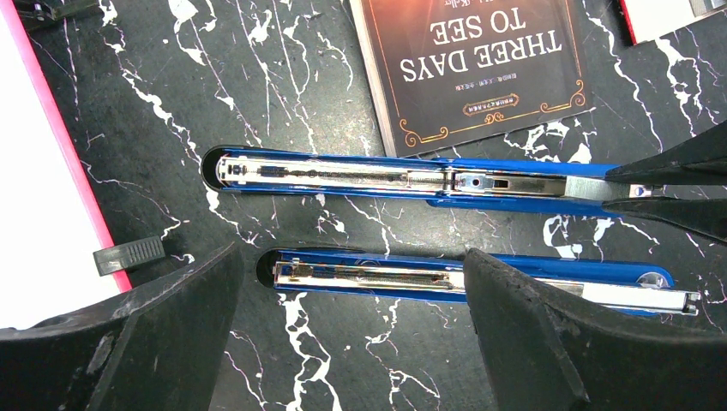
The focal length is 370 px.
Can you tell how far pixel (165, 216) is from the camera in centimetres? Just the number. 23
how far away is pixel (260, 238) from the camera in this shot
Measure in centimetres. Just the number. 24
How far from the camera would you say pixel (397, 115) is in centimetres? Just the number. 22
